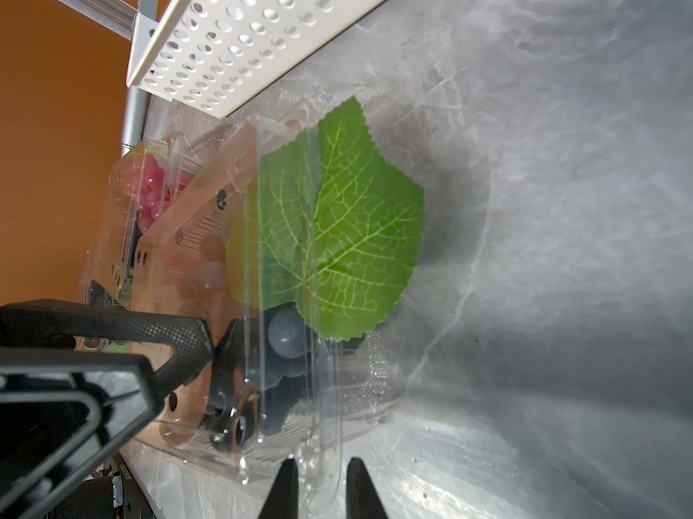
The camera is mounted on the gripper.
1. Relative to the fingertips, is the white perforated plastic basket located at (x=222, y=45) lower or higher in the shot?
higher
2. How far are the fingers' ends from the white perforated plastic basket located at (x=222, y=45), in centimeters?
approximately 25.1 cm
